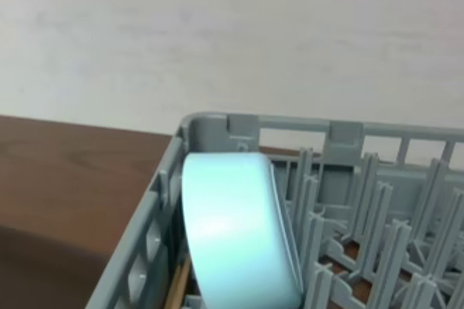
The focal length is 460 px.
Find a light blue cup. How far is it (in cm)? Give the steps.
Position in the image: (241, 241)
Opposite edges: (189, 250), (290, 228)
Apparent span = √((290 − 189)² + (250 − 228)²) = 103 px
True span ≈ 5.8 cm
Depth = focal length × true span / apparent span = 460 × 5.8 / 103 = 25.9 cm
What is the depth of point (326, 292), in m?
0.251
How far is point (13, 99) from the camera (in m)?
0.698
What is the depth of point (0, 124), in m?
0.677
